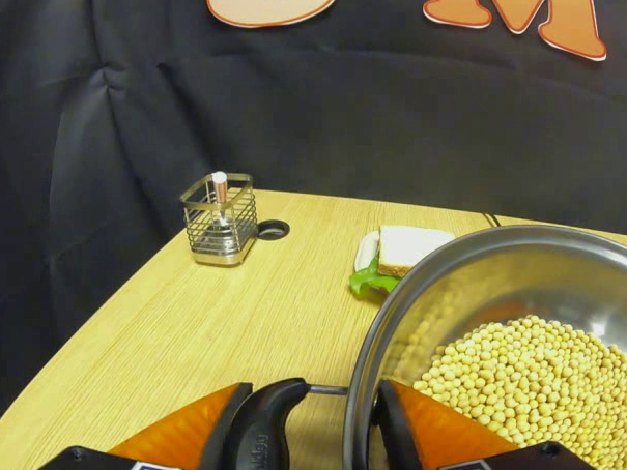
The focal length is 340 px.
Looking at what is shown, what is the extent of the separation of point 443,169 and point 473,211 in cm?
11.1

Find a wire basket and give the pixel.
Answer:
(218, 218)

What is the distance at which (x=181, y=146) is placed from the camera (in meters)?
0.63

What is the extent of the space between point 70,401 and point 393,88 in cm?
62.6

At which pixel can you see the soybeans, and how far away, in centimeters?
[543,390], 14.5 centimeters

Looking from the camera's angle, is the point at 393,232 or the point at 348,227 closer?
the point at 393,232

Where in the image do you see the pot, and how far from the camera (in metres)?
[543,307], 0.199 metres

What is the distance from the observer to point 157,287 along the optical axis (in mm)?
341

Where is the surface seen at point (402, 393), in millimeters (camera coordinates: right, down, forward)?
(37, 73, 116)

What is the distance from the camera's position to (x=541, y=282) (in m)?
0.20

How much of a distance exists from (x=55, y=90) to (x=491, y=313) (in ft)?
2.36

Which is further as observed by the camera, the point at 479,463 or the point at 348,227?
the point at 348,227

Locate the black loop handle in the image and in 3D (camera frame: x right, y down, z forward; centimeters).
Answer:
[262, 464], at (-1.5, 7.8, 7.5)

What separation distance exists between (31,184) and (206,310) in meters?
0.43

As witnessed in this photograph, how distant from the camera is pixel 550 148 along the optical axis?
448 millimetres

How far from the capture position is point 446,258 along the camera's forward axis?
170 mm

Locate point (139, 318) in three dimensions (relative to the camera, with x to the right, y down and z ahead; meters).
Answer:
(-0.179, 0.097, 0.293)

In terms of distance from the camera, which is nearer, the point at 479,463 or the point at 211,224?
the point at 479,463

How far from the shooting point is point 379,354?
0.13m

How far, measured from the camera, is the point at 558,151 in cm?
44.6

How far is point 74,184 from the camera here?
1.539 ft
